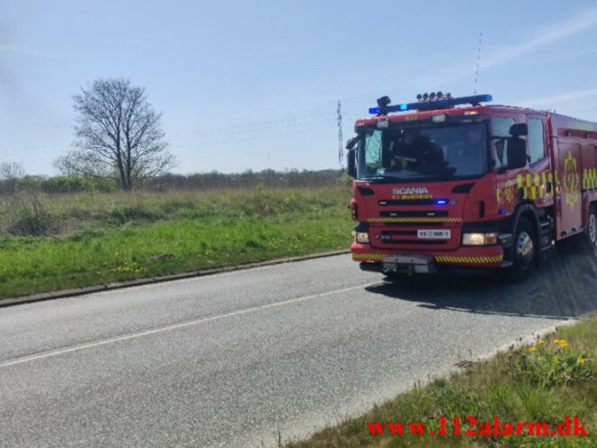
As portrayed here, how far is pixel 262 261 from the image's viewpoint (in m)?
13.5

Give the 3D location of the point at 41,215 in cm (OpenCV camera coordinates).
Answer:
(-846, -28, 1829)

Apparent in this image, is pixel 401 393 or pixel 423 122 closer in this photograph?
pixel 401 393

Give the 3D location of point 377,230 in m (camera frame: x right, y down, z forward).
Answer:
(1.28, 0.11, 9.06)

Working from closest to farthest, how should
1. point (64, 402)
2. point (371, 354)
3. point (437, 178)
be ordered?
point (64, 402), point (371, 354), point (437, 178)

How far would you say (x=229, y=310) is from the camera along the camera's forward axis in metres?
8.18

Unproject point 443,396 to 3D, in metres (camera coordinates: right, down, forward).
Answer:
(1.06, 1.26, 4.05)

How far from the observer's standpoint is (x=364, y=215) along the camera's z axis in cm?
913

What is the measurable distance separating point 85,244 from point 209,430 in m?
12.5

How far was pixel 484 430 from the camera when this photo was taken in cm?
353

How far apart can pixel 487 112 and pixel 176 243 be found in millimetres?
9487

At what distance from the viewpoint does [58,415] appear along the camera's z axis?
4.53m

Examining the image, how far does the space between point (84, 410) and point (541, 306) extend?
19.2ft

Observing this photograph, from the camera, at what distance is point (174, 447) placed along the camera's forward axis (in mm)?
3849

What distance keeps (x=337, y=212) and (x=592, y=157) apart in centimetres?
1474

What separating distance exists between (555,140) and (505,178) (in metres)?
2.71

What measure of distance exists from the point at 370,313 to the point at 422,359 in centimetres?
208

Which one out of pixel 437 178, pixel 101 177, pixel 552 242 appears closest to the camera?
pixel 437 178

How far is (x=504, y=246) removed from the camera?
832cm

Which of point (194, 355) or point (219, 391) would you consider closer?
point (219, 391)

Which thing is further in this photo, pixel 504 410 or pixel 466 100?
pixel 466 100

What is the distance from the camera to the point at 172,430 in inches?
162

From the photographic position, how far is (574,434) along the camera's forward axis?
3404 mm
